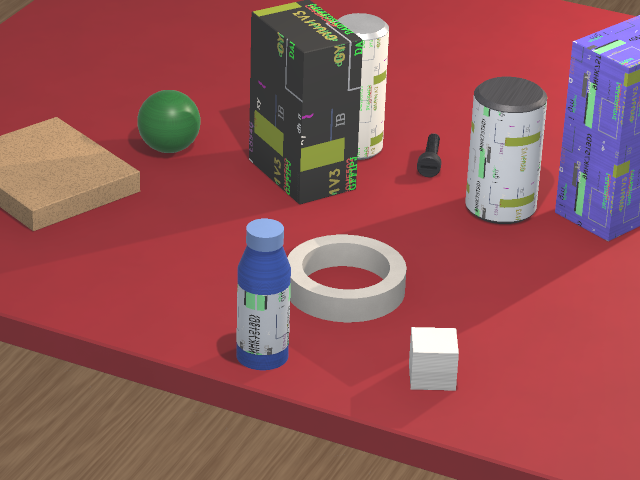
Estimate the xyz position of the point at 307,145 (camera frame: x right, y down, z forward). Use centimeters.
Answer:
(-1.1, -8.6, 192.5)

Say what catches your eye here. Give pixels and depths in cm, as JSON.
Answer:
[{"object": "bolt", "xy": [430, 158], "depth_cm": 199.4}, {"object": "box", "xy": [58, 174], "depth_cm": 194.3}]

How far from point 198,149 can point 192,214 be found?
0.12 m

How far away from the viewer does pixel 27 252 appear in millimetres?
1868

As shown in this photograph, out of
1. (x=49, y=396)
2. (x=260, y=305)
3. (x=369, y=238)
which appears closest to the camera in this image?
(x=260, y=305)

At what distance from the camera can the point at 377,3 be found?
7.671 feet

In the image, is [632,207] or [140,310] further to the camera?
[632,207]

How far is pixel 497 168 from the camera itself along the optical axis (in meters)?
1.90

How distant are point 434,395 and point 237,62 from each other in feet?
2.02

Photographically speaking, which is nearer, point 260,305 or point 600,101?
point 260,305

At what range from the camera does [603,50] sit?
1.85 meters

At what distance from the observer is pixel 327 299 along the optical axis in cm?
177.9

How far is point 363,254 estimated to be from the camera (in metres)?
1.85

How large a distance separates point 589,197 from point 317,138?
253mm

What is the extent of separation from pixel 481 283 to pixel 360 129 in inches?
9.42

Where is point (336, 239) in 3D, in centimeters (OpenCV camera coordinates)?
(1.5, 0.0, 185.7)

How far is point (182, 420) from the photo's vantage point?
10.463 ft

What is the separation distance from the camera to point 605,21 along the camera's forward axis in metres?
2.32
